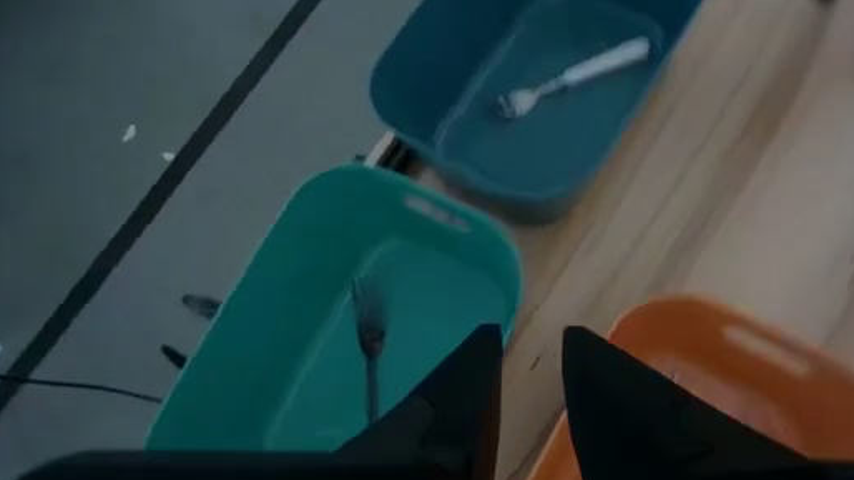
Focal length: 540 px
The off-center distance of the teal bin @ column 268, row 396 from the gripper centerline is 19.8cm left.
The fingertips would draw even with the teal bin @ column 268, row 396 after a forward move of 28.6cm.
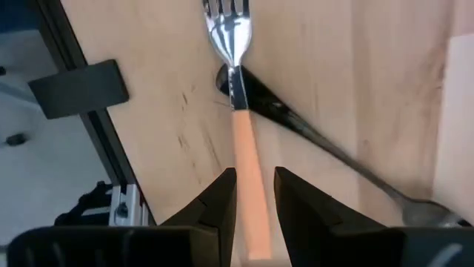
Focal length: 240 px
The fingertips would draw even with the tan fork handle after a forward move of 3.2cm.
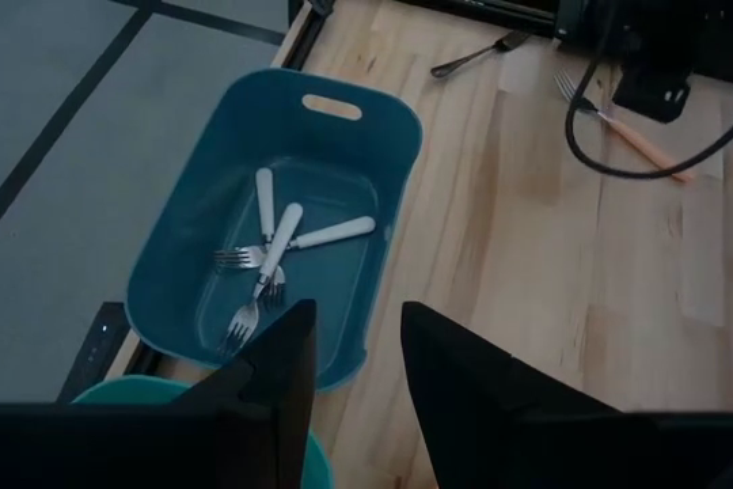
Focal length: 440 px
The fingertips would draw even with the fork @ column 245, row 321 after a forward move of 28.1cm.
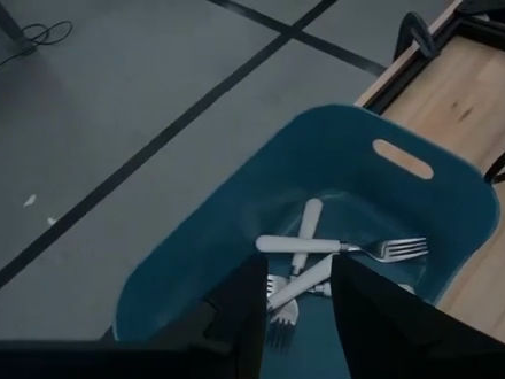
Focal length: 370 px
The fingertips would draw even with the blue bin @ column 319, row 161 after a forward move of 28.7cm.
